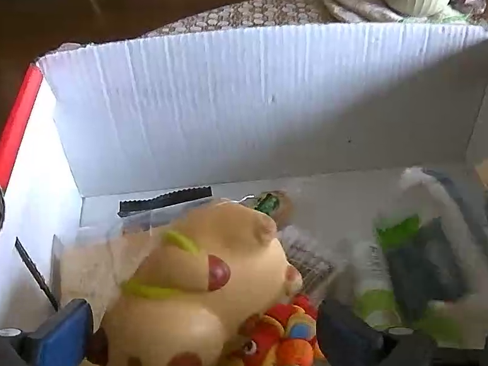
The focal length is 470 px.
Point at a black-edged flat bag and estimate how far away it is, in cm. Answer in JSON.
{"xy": [167, 201], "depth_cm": 27.8}
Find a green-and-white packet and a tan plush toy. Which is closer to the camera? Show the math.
Green-and-white packet: pixel (378, 279), depth ≈ 20.3 cm
Tan plush toy: pixel (192, 304), depth ≈ 13.5 cm
Compare the depths: 13.5 < 20.3
Closer: tan plush toy
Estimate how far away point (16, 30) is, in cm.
167.2
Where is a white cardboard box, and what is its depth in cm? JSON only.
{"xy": [261, 96], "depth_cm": 26.5}
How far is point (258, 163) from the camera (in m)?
0.298
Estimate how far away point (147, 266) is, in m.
0.141
